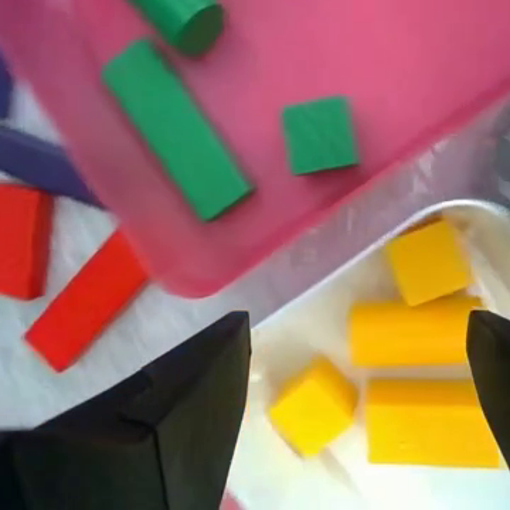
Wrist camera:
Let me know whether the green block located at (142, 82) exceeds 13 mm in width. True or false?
true

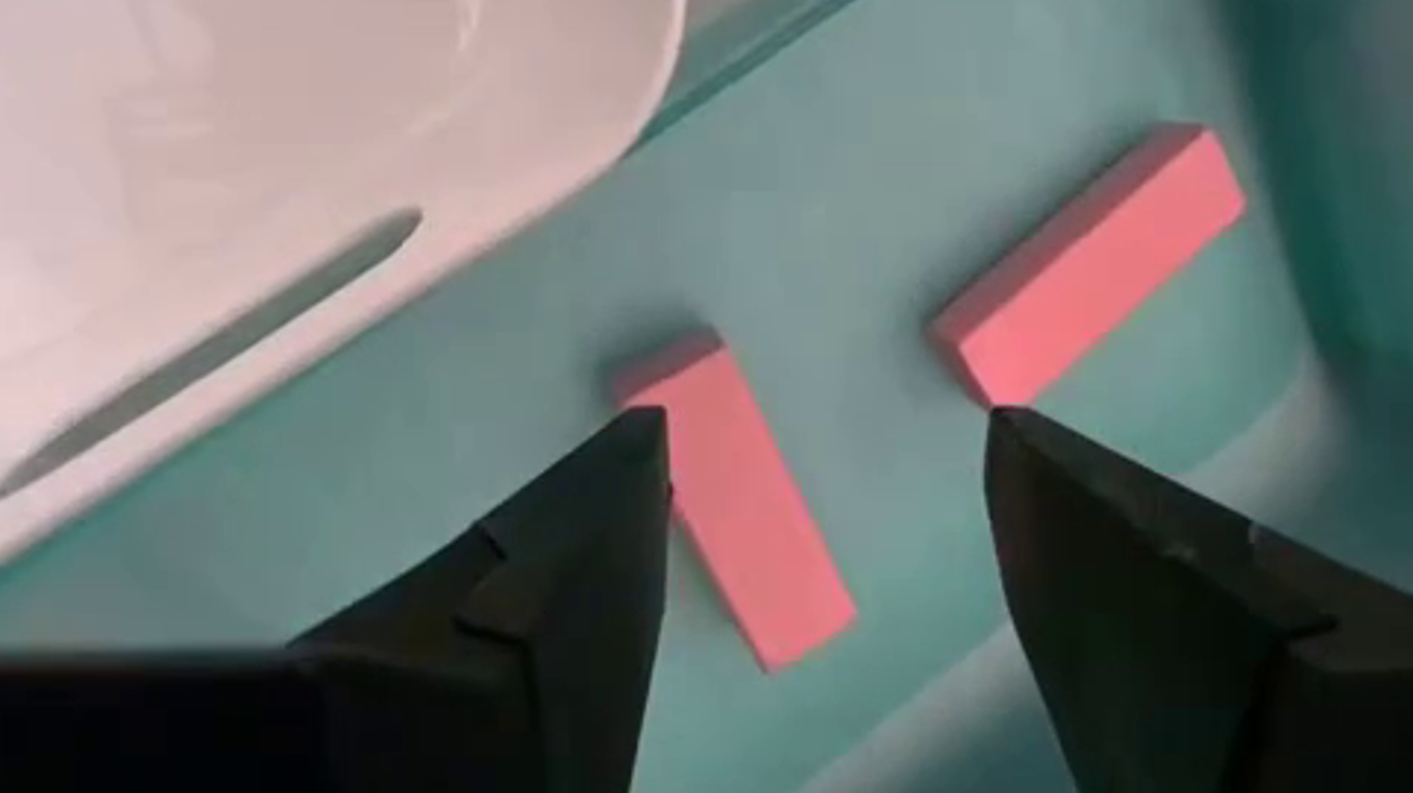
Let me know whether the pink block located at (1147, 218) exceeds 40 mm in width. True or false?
false

